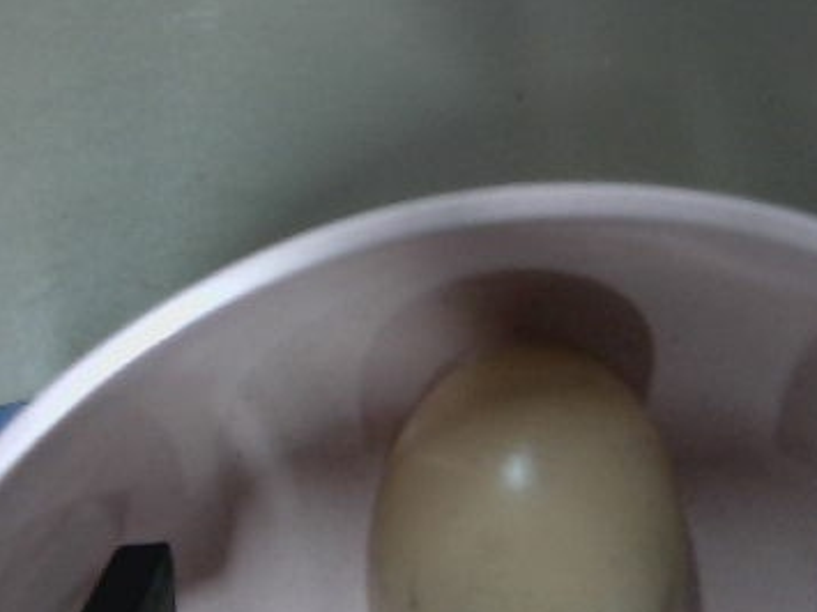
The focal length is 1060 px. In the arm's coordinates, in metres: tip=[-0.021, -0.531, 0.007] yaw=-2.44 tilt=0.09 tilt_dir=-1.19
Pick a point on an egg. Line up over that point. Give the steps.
Egg: at (528, 560)
Going straight down, the gripper lands at: (491, 567)
Gap right in the image ≈ 0.002 m
Gap up in the image ≈ 0.010 m
Image right, in the arm's axes = (cos(yaw), sin(yaw)) = (cos(-2.44), sin(-2.44)) = (-0.764, -0.645)
Image up, in the arm's axes = (-sin(yaw), cos(yaw)) = (0.645, -0.764)
Move = gap right * image right + gap up * image up = 0.002 * (-0.764, -0.645) + 0.010 * (0.645, -0.764) = (0.005, -0.009) m
Target = tip + move = (-0.021, -0.531) + (0.005, -0.009) = (-0.016, -0.540) m
Distance to move = sqrt(0.005^2 + (-0.009)^2) = 0.010 m
Lined up before the move (within 0.02 m)? 0.010 < 0.02, so yes
